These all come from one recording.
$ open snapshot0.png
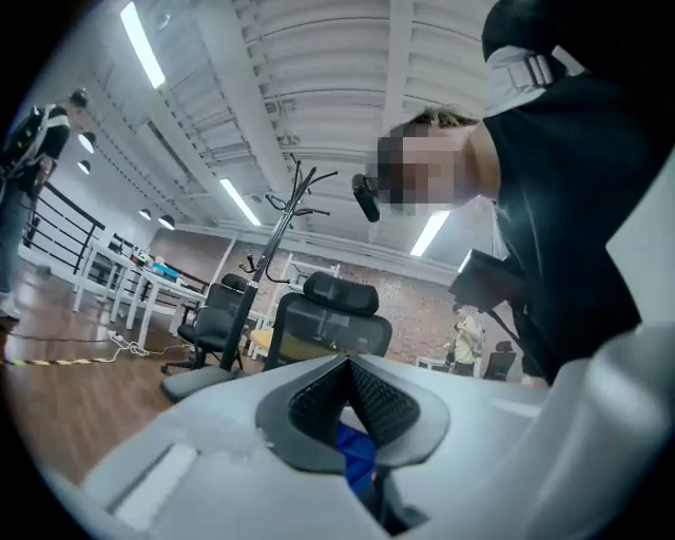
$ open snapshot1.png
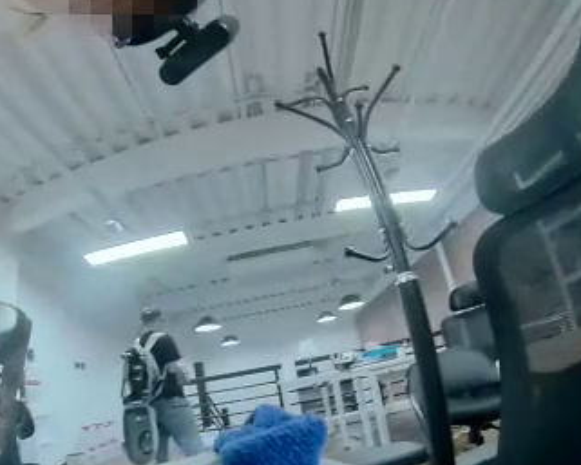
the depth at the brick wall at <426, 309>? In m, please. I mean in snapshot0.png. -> 3.08 meters.
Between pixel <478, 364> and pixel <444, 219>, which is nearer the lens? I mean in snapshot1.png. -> Pixel <478, 364>.
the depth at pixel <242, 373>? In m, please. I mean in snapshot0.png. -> 0.85 meters.
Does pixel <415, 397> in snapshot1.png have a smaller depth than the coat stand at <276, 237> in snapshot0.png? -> No.
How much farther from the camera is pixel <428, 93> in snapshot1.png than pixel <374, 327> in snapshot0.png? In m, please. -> 1.96 meters.
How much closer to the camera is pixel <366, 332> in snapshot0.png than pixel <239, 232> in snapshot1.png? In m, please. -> 3.43 meters.
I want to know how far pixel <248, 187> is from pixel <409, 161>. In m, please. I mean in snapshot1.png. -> 1.95 meters.
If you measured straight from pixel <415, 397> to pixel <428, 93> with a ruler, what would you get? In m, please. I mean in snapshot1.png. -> 2.86 meters.
